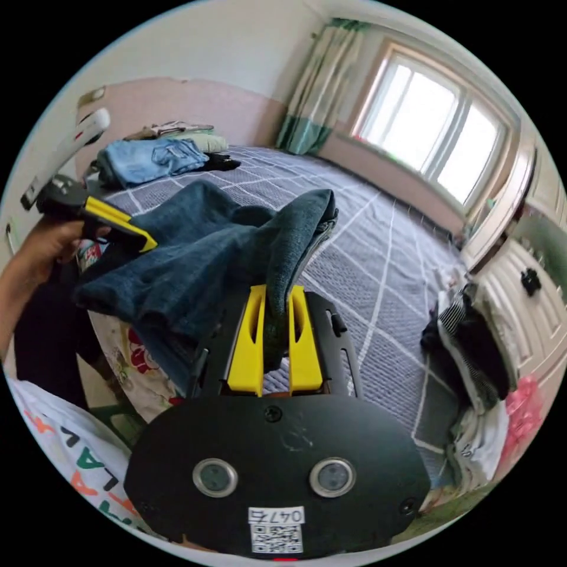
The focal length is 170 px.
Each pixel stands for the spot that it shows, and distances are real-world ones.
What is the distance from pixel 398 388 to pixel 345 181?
162.3 centimetres

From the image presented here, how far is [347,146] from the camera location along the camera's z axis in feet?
5.175

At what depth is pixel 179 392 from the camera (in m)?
0.165

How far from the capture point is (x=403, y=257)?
2.071 feet

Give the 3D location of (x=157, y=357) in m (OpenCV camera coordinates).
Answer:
(-0.180, 0.098, 0.179)

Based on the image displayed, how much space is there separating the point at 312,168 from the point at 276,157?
0.337 m

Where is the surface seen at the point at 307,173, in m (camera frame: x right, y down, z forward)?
(0.166, -0.836, 1.045)

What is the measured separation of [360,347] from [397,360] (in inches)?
4.19

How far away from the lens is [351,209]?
79.4cm

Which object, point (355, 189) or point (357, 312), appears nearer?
point (357, 312)

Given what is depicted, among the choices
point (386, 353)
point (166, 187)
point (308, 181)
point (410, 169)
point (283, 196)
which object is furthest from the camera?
point (410, 169)

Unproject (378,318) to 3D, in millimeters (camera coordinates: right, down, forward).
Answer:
(224, 74, 356)

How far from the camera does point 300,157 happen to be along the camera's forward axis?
1.574 metres

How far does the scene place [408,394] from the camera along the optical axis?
0.246 metres

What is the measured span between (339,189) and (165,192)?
1.036m

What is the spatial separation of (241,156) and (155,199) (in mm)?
919

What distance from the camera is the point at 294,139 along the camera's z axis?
5.075ft

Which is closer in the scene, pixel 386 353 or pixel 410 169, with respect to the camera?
pixel 386 353

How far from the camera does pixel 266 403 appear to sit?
4.8cm

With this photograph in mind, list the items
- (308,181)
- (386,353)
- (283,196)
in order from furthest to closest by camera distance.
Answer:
(308,181) → (283,196) → (386,353)

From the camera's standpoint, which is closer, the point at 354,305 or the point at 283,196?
the point at 354,305

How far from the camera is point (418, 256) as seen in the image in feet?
2.382
